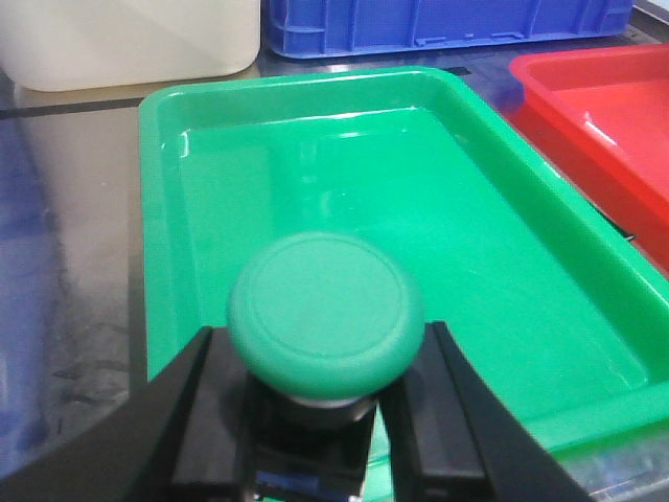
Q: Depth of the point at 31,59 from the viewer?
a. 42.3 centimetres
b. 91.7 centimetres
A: a
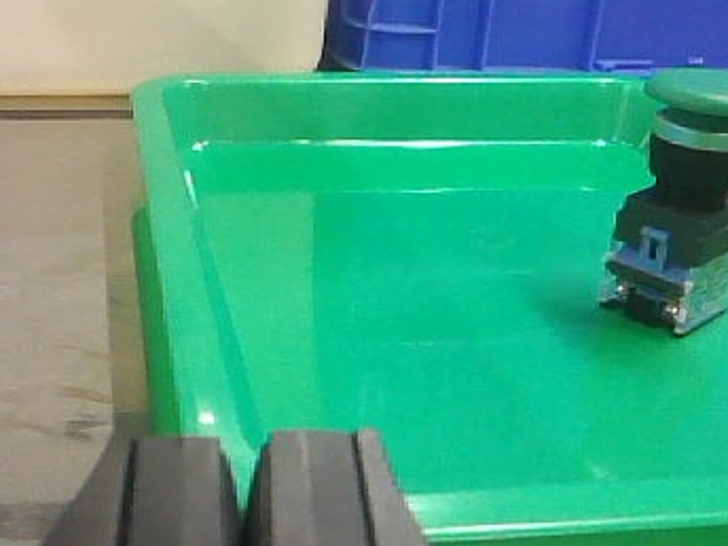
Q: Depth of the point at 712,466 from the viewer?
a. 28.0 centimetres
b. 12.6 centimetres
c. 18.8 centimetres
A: a
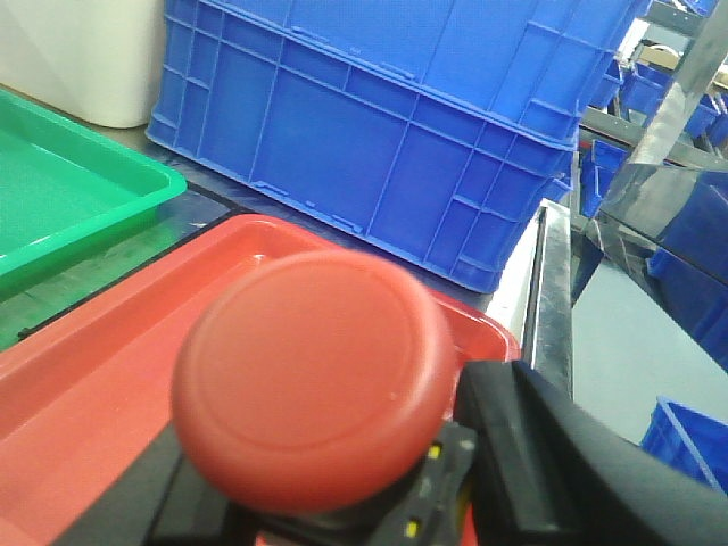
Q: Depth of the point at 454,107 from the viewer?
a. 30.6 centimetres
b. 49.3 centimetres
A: b
